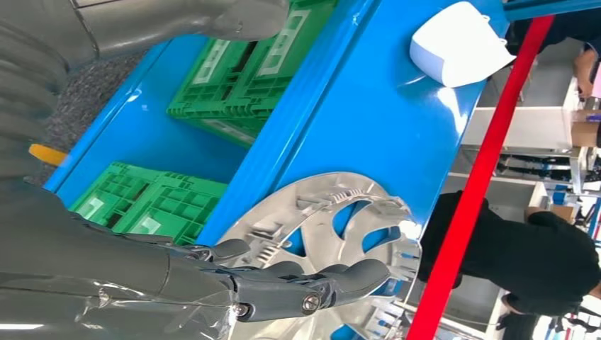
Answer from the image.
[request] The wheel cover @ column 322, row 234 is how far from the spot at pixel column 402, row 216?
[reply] About 100 mm.
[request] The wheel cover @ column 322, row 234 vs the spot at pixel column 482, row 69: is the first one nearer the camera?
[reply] Yes.
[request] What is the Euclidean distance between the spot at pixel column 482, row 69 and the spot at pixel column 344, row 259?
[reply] About 281 mm.
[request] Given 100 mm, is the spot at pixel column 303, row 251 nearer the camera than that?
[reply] No.
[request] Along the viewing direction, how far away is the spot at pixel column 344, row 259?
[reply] About 265 mm.
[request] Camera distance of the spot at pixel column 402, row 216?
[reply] About 303 mm.
